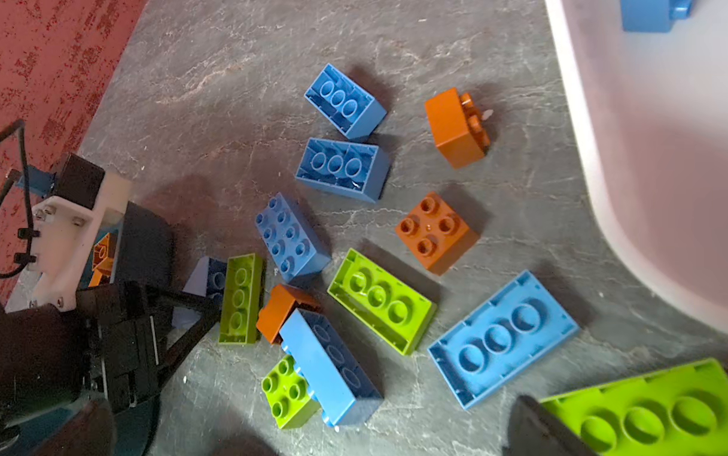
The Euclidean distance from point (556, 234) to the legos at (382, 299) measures 10 centimetres.
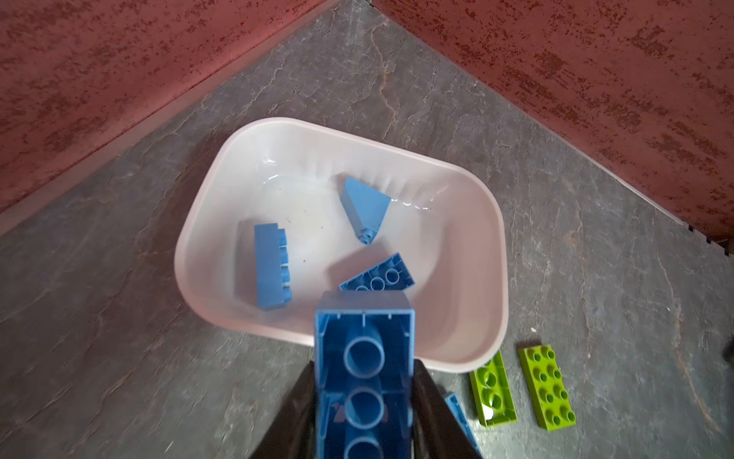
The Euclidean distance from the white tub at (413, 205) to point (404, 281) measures 9 centimetres.
